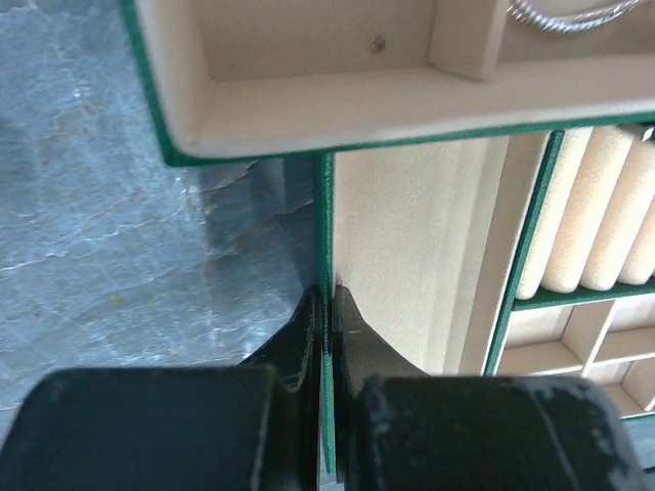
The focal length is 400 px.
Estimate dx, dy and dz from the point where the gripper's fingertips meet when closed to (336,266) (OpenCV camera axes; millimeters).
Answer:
(3, -12, -5)

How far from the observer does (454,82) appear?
0.292 feet

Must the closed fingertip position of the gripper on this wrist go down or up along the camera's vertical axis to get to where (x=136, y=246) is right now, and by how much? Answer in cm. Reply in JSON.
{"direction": "up", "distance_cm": 1.9}

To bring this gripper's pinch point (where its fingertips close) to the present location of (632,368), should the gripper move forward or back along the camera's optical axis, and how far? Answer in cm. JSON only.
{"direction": "forward", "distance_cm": 5.2}

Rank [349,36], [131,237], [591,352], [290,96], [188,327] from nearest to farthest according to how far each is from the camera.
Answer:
[290,96], [349,36], [131,237], [188,327], [591,352]

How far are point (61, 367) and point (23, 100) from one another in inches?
3.85

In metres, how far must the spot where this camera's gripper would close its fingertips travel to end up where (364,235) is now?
0.027

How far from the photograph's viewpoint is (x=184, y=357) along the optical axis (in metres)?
0.159

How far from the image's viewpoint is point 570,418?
1.23 inches

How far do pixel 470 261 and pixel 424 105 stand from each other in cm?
9.4

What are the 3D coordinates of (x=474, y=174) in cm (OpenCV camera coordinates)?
(4.7, -2.4, 13.4)

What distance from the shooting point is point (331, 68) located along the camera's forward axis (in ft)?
0.359

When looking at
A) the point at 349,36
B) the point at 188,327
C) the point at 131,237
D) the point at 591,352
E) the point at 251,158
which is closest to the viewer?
the point at 251,158

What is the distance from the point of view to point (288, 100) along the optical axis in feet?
0.259

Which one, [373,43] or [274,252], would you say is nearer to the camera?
[373,43]

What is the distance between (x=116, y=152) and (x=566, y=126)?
0.114 m

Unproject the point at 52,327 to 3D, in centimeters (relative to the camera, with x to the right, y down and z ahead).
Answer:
(-9.9, 2.9, 14.0)

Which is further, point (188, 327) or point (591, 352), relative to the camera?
point (591, 352)

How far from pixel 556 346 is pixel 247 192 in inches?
6.09

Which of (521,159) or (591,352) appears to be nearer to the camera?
(521,159)

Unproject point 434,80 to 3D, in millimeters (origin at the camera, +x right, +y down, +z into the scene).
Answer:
(24, -39, 93)

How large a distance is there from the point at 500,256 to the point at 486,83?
0.073 m

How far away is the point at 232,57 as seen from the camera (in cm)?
10.4

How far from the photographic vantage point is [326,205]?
0.120 meters

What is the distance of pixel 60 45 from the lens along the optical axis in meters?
0.100

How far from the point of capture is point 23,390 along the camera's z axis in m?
0.151

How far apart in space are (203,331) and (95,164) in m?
0.071
